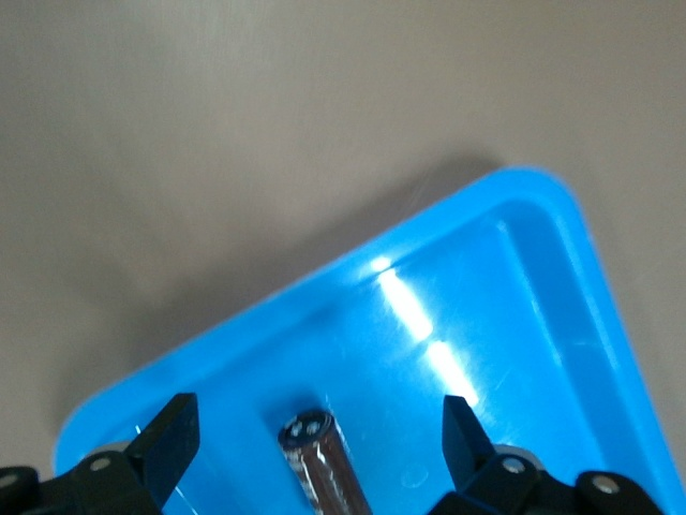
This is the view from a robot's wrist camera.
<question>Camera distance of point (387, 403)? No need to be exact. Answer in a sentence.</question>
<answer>The range from the camera to point (387, 403) is 22 cm.</answer>
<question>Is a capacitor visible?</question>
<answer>Yes</answer>
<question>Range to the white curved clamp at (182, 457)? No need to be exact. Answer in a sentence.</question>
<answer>I can't answer that: there isn't a white curved clamp in the photo.</answer>
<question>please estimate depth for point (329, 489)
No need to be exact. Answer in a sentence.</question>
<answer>The estimated depth of point (329, 489) from the camera is 19 cm.</answer>
